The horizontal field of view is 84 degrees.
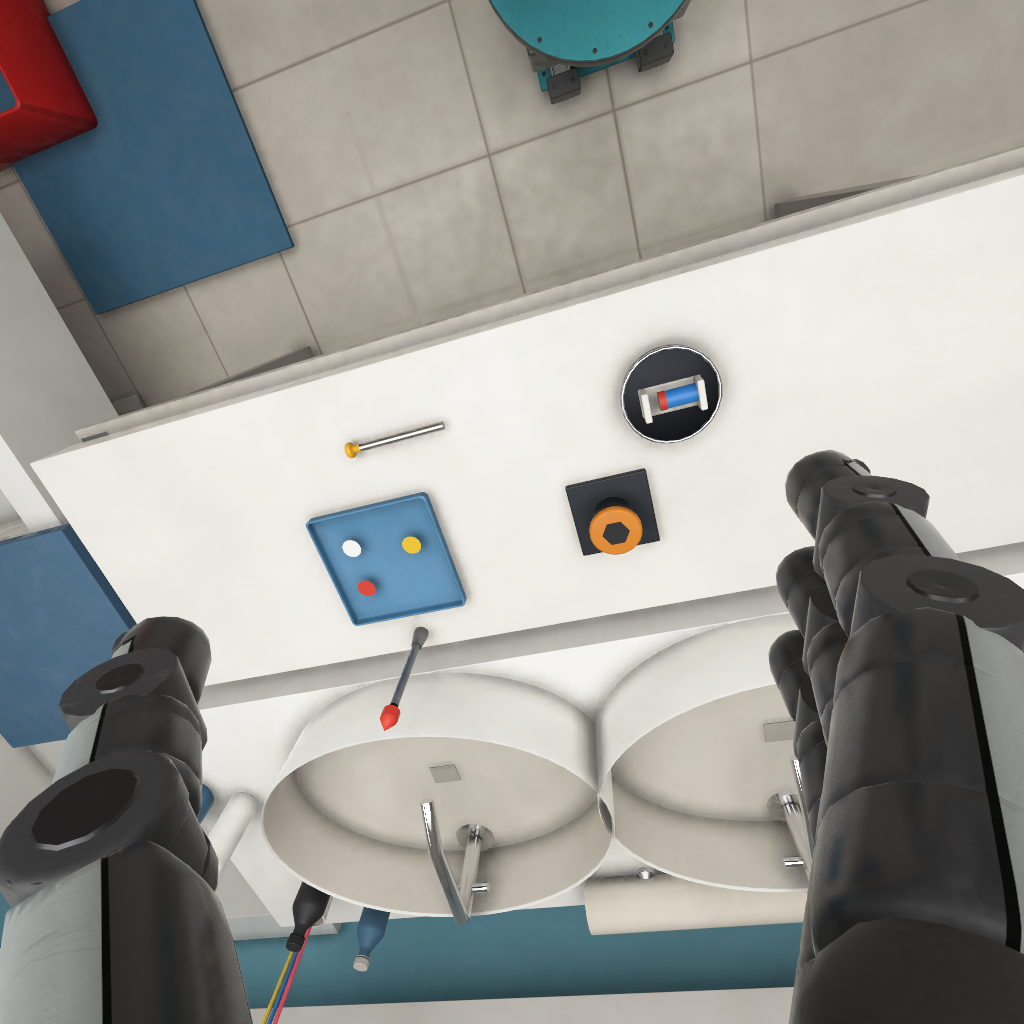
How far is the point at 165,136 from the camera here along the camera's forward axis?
139.0cm

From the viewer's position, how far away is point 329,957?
5.594 feet

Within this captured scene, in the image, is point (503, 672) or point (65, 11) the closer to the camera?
point (503, 672)

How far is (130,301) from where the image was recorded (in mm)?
1574

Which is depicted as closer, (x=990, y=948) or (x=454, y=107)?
(x=990, y=948)

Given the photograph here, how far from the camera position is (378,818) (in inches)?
43.73

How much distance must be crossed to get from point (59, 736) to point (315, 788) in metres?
0.822

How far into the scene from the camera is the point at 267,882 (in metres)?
1.261

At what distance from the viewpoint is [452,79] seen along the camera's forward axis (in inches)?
51.29

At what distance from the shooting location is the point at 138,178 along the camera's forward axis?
1436 mm

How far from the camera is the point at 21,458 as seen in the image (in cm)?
113.8

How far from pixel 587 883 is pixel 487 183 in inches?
61.99

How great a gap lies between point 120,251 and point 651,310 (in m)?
1.544

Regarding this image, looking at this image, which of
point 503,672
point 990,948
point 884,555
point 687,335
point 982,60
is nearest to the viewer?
point 990,948

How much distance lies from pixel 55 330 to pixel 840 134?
1.814 meters

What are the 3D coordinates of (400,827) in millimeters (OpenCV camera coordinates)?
(-219, 619, 1116)

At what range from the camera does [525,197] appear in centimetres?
139.2

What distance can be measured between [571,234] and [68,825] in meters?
1.543

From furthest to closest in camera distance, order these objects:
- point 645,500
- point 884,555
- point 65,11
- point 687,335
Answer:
point 65,11, point 645,500, point 687,335, point 884,555

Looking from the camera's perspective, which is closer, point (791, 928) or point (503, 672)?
point (503, 672)

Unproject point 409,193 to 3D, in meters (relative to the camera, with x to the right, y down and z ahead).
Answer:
(-0.254, -0.791, 1.412)

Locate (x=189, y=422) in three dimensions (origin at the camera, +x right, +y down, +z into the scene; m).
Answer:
(-0.451, -0.125, 0.794)

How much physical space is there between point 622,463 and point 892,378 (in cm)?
33.3
